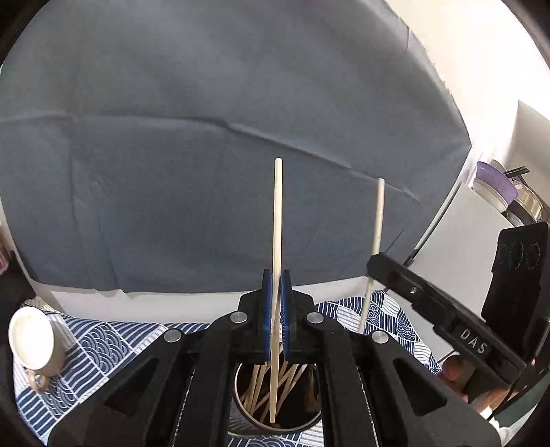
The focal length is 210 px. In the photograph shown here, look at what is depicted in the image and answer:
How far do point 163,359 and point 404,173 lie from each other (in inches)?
19.82

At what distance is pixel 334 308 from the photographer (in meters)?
0.500

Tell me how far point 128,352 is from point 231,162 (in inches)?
13.06

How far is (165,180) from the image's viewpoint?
0.228m

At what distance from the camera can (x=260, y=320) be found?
77 millimetres

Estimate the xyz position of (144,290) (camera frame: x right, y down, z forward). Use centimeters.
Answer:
(-23.9, 12.1, 32.3)

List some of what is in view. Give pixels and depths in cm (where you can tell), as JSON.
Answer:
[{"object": "grey backdrop", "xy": [206, 138], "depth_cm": 21.8}, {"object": "cream mug", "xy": [33, 340]}, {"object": "dark metal holder", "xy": [309, 425]}, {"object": "pale wooden chopstick", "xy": [277, 220], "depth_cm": 13.8}]

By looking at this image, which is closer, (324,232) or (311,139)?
(311,139)

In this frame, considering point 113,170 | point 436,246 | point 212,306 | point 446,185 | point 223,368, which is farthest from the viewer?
point 436,246

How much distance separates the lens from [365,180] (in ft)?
1.183

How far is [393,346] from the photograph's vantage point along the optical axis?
0.054 meters

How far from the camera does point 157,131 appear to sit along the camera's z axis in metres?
0.190

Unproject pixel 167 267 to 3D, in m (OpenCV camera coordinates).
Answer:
(-0.176, 0.072, 0.312)

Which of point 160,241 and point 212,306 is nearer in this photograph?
point 160,241

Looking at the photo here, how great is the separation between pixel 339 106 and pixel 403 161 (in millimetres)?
222

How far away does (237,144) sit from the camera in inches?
9.33

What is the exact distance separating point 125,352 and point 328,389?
349 millimetres

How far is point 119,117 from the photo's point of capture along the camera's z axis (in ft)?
0.522
